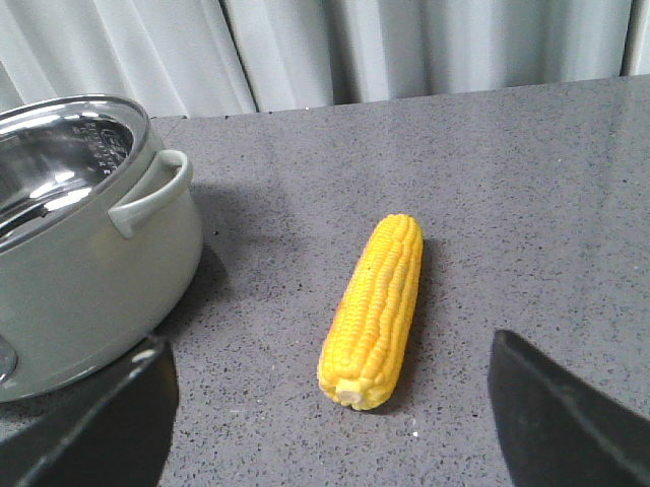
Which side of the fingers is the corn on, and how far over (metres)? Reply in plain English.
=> Roughly 0.031 metres to the right for the corn.
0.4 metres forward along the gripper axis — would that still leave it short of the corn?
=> No.
